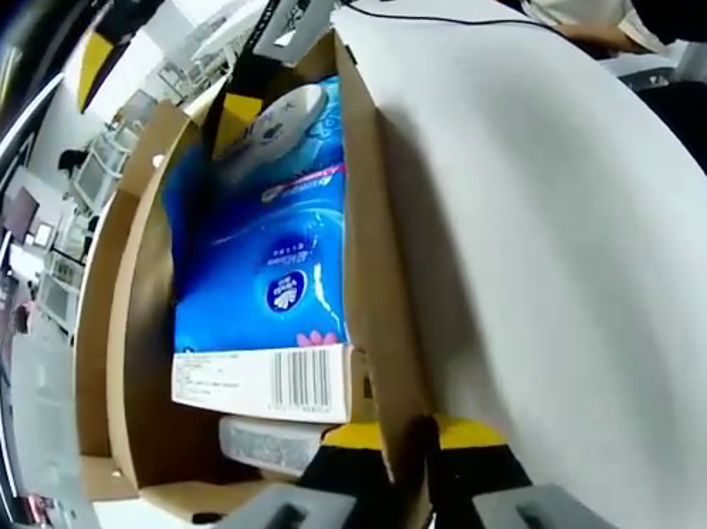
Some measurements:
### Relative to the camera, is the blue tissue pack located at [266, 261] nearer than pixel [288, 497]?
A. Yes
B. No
B

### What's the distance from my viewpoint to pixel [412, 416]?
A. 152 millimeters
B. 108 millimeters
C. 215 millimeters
B

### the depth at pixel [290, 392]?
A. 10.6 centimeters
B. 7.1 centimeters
A

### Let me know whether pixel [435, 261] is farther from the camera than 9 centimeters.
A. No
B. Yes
B

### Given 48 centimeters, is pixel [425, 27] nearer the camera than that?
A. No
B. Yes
B

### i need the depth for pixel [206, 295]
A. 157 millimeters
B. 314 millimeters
A

